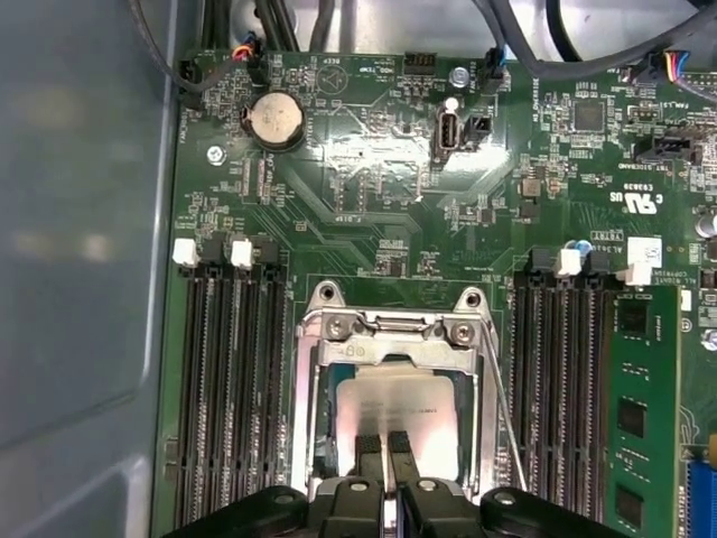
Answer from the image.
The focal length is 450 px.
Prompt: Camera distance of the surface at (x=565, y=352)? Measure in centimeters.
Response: 16.5

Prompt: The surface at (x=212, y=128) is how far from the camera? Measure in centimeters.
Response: 17.6

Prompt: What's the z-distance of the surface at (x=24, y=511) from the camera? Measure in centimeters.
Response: 10.6

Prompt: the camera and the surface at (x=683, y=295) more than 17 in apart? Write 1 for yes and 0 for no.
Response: 0

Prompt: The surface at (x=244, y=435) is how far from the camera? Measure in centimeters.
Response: 16.6

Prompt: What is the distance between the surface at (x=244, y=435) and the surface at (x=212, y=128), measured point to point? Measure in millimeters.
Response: 120

